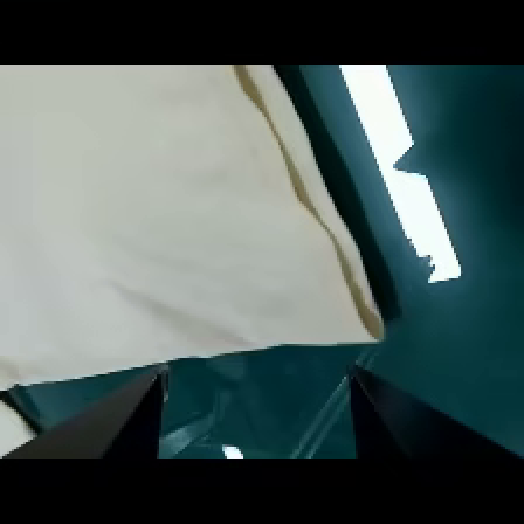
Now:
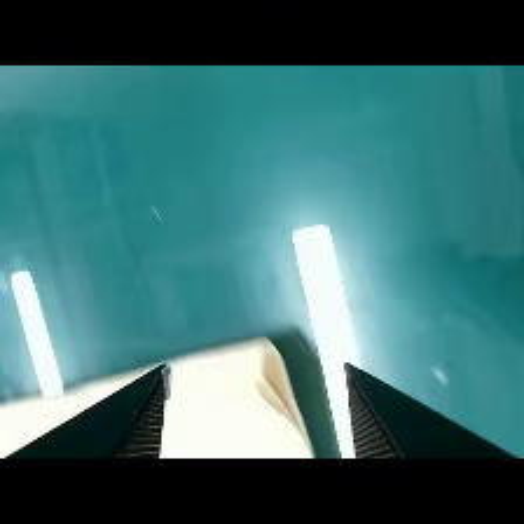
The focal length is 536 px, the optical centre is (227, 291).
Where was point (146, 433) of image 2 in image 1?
on the gripper
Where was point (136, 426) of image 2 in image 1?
on the gripper
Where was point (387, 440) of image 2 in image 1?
on the gripper
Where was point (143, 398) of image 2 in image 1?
on the gripper
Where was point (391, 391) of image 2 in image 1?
on the gripper
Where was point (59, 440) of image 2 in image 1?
on the gripper
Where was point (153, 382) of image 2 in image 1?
on the gripper
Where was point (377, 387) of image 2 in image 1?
on the gripper
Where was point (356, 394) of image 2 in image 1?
on the gripper
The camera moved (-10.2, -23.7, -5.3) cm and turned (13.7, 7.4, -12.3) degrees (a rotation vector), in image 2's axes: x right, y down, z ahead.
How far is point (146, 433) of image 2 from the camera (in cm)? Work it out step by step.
Same point in image 1: it moves with the camera, so can't triangulate
Estimated depth ≈ 14.2 cm
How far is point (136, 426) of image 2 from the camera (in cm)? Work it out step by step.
Same point in image 1: it moves with the camera, so can't triangulate
Estimated depth ≈ 13.4 cm
